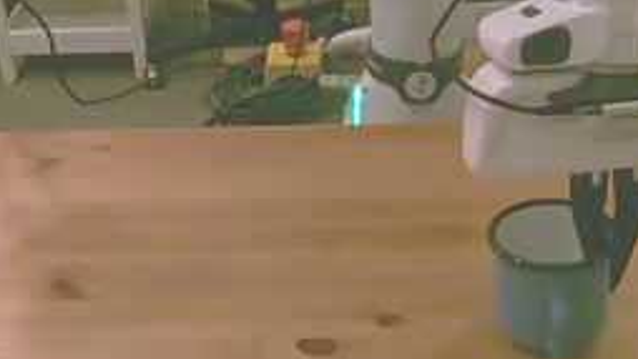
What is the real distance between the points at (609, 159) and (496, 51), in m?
0.113
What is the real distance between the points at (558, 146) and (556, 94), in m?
0.035
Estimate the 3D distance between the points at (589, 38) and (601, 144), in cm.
8.1
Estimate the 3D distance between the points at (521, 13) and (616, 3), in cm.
6.5
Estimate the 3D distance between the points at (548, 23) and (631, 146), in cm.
10.9
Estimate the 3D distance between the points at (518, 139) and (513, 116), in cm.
1.6
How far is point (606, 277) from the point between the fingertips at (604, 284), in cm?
1.6
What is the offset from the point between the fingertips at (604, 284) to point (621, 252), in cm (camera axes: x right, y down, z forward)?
0.5, -2.5, -2.1
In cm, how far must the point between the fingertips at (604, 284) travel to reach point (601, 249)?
3.6
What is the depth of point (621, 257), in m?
0.692
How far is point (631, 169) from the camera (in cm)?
66.8
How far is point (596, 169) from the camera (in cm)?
66.6
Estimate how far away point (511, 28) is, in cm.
62.4
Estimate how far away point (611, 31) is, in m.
0.601
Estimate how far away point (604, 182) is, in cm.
67.0
